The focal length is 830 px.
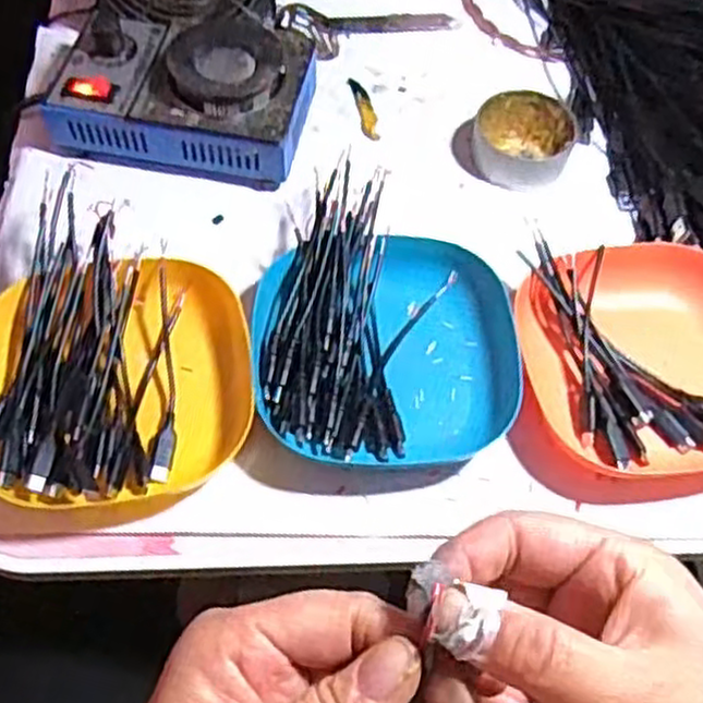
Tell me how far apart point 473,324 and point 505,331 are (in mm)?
29

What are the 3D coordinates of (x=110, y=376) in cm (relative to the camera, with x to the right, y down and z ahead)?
(-12.6, 1.3, 43.6)

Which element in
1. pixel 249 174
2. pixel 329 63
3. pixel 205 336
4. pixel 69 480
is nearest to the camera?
pixel 69 480

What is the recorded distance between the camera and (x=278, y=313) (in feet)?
1.483

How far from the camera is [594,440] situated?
0.428 metres

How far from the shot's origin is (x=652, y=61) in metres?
0.530

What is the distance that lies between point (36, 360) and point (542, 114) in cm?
34.7

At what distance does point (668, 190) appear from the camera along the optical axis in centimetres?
49.9

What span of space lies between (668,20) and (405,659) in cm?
46.8

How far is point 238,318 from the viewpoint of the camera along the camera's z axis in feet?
1.454

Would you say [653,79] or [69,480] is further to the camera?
[653,79]

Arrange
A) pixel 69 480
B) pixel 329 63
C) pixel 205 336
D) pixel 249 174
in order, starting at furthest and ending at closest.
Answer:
pixel 329 63
pixel 249 174
pixel 205 336
pixel 69 480

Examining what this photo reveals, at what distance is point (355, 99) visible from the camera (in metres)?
0.570

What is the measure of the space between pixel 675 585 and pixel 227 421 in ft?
0.860

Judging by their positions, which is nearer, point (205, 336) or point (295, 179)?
point (205, 336)

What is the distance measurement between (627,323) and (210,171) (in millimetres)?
263

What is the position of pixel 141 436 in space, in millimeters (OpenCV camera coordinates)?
(-108, 44, 425)

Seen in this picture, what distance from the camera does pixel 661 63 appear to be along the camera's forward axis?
0.526 meters

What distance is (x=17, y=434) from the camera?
16.31 inches

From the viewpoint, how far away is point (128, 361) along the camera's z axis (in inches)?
17.57

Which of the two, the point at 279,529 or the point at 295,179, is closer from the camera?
the point at 279,529

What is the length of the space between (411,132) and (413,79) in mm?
52

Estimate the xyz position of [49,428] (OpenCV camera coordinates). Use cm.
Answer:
(-15.1, 3.9, 41.5)
